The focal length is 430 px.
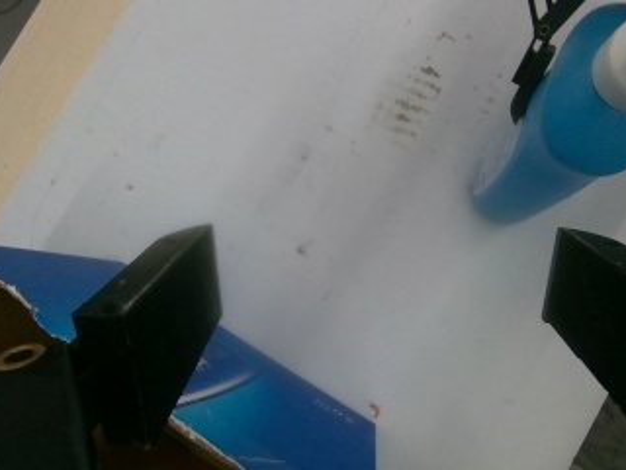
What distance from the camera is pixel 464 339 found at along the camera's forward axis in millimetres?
318

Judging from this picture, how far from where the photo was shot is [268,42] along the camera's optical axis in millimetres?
363

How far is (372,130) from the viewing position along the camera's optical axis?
34.4 cm

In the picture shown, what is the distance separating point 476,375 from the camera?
31.5cm

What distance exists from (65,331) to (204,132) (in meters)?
0.219

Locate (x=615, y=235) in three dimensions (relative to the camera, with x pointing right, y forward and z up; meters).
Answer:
(0.233, 0.311, -0.001)

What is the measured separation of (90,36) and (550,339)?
0.467m

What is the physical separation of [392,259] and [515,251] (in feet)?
0.314

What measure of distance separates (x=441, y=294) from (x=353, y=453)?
136 millimetres

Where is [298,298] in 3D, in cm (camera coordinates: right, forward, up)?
(-1.1, 33.8, -5.0)

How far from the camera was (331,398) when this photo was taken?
32.3cm

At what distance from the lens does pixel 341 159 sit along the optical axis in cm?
34.5

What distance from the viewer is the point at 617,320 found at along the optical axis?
2.88 inches

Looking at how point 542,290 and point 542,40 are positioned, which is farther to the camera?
point 542,290

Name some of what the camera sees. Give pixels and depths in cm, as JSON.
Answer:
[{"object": "box", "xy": [259, 406], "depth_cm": 23.7}, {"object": "bottle", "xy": [560, 138], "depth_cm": 17.3}]

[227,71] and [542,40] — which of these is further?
[227,71]

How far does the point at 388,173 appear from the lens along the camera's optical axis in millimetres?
339

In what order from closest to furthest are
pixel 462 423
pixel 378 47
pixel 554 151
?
pixel 554 151 → pixel 462 423 → pixel 378 47
